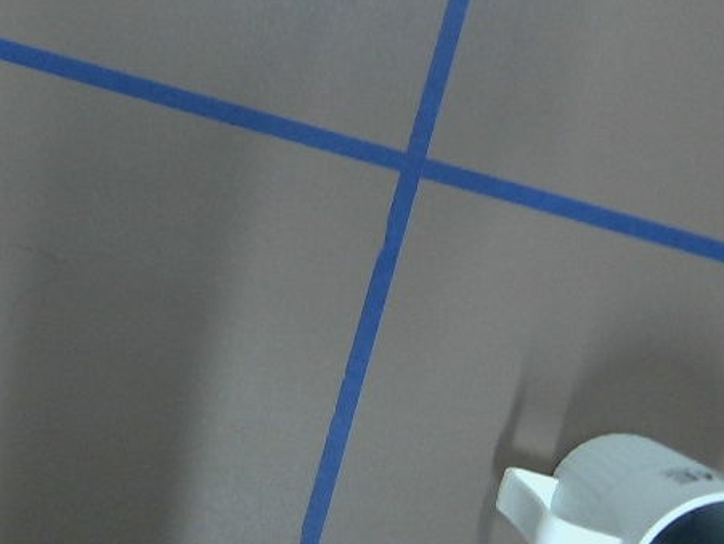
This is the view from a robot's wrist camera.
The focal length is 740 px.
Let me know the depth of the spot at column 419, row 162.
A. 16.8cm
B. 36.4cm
B
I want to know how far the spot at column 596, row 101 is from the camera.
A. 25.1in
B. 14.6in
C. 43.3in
B
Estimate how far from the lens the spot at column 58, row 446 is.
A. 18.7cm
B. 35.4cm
B
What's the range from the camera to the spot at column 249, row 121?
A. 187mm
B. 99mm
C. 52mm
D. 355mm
D
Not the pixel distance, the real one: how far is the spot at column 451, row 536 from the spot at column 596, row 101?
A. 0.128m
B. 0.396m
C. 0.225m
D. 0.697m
C
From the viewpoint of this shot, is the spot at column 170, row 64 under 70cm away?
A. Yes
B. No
A
